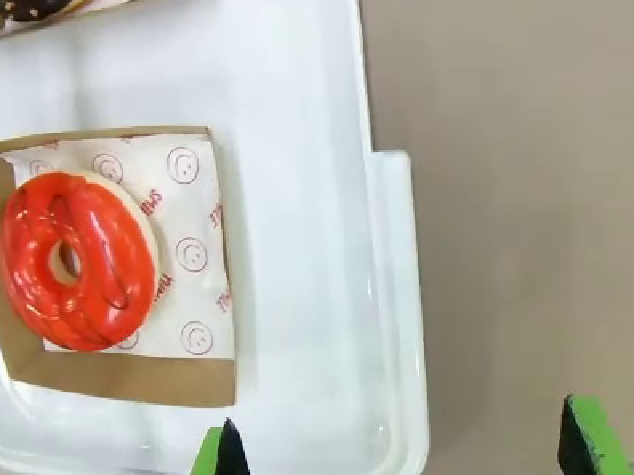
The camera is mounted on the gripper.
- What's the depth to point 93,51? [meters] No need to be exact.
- 0.27m
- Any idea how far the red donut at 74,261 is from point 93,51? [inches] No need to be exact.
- 4in
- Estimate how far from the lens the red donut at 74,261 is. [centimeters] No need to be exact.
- 27cm
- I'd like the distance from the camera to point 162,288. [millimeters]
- 288mm
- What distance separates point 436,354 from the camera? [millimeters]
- 277mm
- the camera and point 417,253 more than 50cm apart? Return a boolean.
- false
